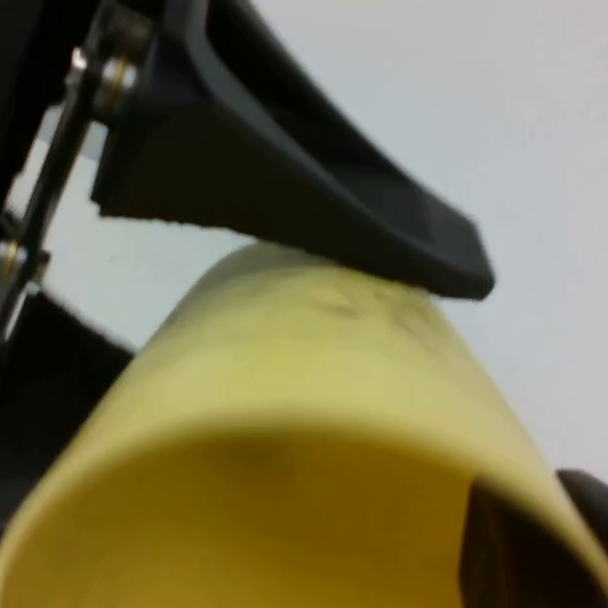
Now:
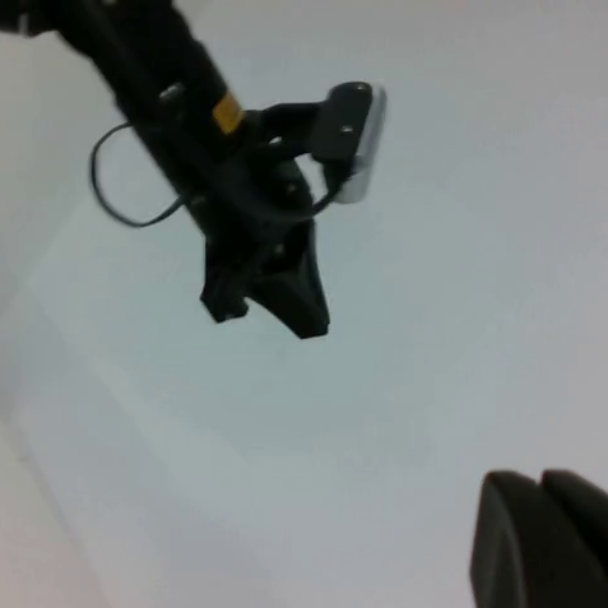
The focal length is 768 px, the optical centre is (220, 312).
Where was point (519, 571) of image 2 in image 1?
on the gripper
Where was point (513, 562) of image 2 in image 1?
on the gripper
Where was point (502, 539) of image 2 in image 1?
on the gripper
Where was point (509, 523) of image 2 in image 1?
on the gripper
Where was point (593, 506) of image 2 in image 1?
on the gripper
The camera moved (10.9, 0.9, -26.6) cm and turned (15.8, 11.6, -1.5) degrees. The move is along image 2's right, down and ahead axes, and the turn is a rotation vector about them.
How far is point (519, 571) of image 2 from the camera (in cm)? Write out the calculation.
Same point in image 1: it moves with the camera, so can't triangulate
Depth ≈ 8.6 cm
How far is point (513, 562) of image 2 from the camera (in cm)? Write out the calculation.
Same point in image 1: it moves with the camera, so can't triangulate
Depth ≈ 9.0 cm
